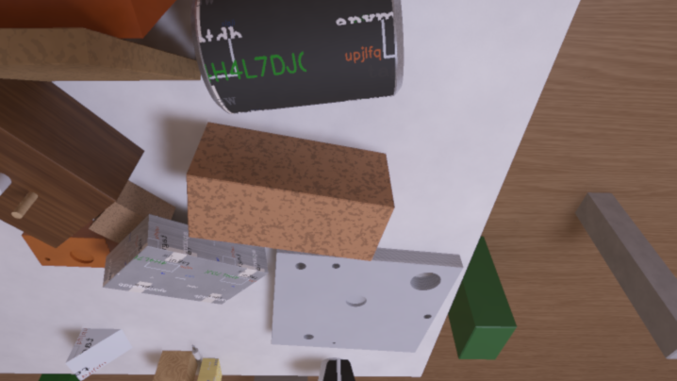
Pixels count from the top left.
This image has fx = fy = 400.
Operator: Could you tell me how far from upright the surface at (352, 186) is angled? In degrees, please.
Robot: 0°
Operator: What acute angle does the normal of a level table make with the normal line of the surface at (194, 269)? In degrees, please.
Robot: 17°
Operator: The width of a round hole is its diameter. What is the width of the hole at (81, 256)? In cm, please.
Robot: 2.2cm
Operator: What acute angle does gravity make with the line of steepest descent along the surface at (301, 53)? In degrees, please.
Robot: 76°
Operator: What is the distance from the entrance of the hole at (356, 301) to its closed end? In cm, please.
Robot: 0.4cm
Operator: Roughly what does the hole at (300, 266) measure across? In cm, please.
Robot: 1.2cm
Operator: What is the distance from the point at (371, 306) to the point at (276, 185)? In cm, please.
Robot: 24.4cm
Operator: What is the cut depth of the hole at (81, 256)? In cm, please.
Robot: 0.3cm
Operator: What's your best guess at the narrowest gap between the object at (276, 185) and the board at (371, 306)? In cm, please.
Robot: 5.8cm
